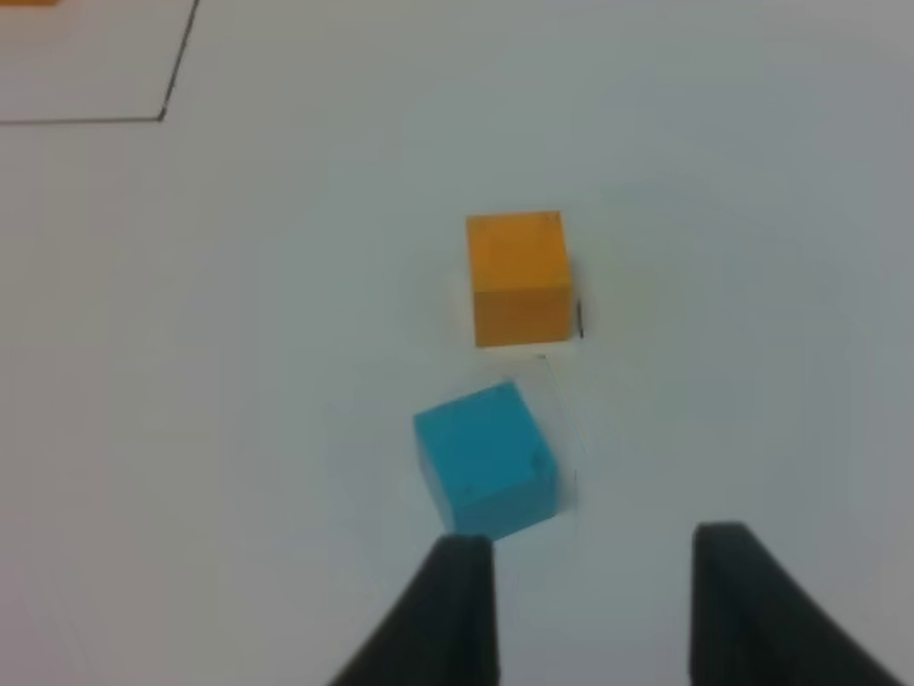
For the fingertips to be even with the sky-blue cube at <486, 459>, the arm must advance 22.1 cm.
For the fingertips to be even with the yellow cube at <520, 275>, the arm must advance 29.3 cm.
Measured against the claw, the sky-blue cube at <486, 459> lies left.
